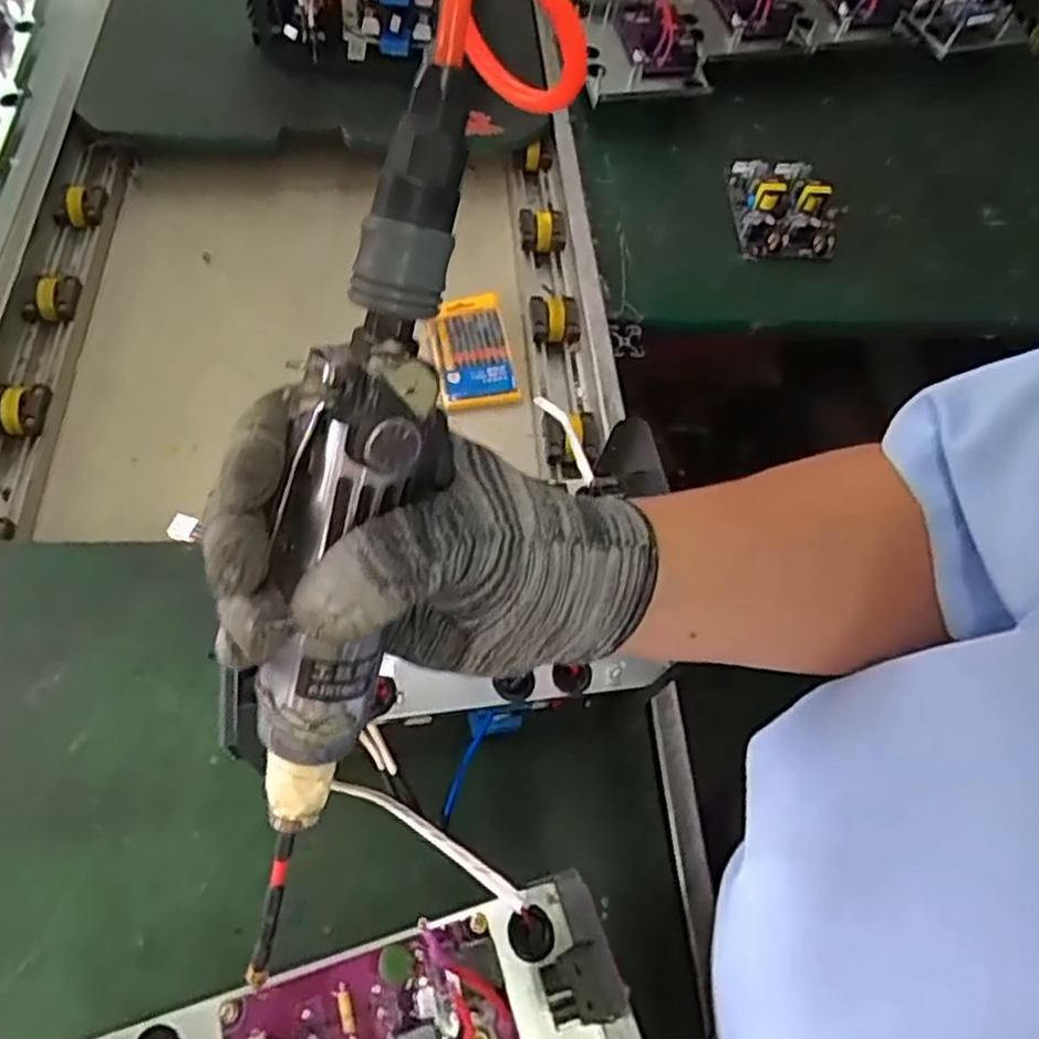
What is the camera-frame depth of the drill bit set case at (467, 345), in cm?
88.0
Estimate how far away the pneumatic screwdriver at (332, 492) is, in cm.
25.9
